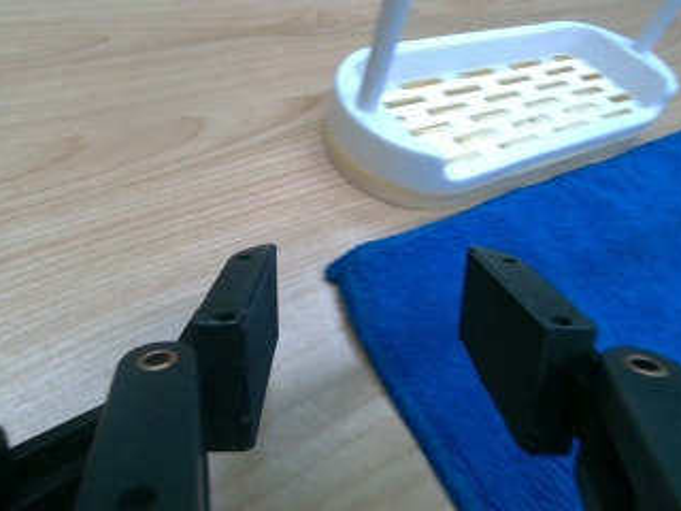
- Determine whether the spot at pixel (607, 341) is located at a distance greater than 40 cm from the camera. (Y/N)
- N.
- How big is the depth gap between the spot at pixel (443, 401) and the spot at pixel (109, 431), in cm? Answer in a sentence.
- Compared with the spot at pixel (109, 431), the spot at pixel (443, 401) is farther from the lens by 7.2 cm.
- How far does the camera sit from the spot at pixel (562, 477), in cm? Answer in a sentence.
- The spot at pixel (562, 477) lies at roughly 11.7 cm from the camera.
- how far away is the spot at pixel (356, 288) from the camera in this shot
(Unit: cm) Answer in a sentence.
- In this image, the depth of the spot at pixel (356, 288) is roughly 13.7 cm.
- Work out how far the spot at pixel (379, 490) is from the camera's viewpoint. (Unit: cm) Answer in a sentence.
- The estimated depth of the spot at pixel (379, 490) from the camera is 10.9 cm.
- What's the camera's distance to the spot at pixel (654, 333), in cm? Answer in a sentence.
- In camera coordinates, the spot at pixel (654, 333) has a depth of 15.3 cm.
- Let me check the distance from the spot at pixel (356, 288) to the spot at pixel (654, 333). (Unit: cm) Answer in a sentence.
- The spot at pixel (356, 288) and the spot at pixel (654, 333) are 10.0 cm apart.
